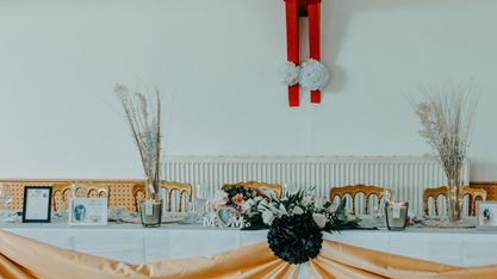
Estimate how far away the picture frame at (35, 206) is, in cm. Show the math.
Edge pixels: (37, 185), (37, 223)
Real span ~ 22.7 cm
Span in the image = 223 - 185 = 38 px
Focal length ~ 680 px
Depth = focal length * real span / span in the image = 680 * 22.7 / 38 = 406.2 cm
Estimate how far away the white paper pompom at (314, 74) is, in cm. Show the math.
Edge pixels: (312, 58), (312, 90)
Real span ~ 28.5 cm
Span in the image = 90 - 58 = 32 px
Depth = focal length * real span / span in the image = 680 * 28.5 / 32 = 605.6 cm
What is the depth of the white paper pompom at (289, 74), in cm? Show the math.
Edge pixels: (289, 61), (289, 86)
Real span ~ 22.5 cm
Span in the image = 86 - 61 = 25 px
Depth = focal length * real span / span in the image = 680 * 22.5 / 25 = 612.0 cm
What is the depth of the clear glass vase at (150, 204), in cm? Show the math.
Edge pixels: (148, 181), (148, 227)
Real span ~ 26.5 cm
Span in the image = 227 - 181 = 46 px
Depth = focal length * real span / span in the image = 680 * 26.5 / 46 = 391.7 cm
